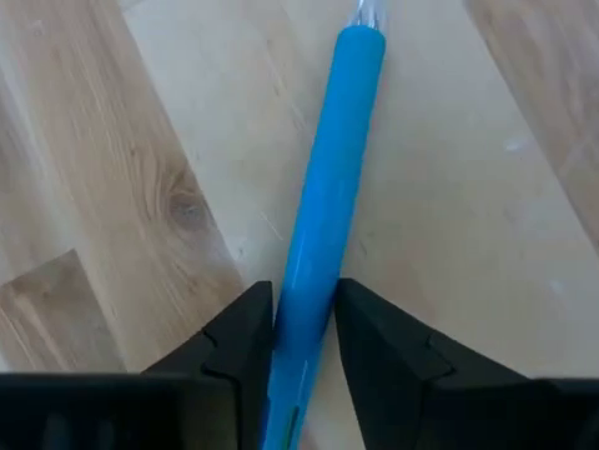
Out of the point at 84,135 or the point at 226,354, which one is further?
the point at 84,135

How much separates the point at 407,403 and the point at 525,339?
6.3 centimetres

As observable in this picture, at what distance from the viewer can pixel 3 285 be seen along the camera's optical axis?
0.392 feet

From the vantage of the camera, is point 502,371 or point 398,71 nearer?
point 502,371

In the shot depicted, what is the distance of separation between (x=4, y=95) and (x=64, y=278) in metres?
0.062

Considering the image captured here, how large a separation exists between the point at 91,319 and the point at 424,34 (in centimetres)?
12.7

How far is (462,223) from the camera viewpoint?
0.112 meters

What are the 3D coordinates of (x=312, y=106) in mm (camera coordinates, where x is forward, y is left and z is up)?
(116, -3, 33)

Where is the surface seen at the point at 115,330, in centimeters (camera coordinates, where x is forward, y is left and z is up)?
(11.7, 5.5, -3.2)

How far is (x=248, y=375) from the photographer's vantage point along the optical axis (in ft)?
0.210

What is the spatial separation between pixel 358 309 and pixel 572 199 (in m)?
0.068

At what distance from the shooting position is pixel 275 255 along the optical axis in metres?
0.115

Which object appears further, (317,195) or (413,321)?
(317,195)

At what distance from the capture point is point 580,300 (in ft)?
0.361

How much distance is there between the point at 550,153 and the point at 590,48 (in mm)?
29

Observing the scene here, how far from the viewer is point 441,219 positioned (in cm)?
11.3

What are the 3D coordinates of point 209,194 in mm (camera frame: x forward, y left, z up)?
(116, 27, 9)

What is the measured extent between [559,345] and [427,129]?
0.219ft

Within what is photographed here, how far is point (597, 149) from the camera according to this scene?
111 millimetres

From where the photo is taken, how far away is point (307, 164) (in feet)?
0.378

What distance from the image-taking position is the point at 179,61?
118 millimetres
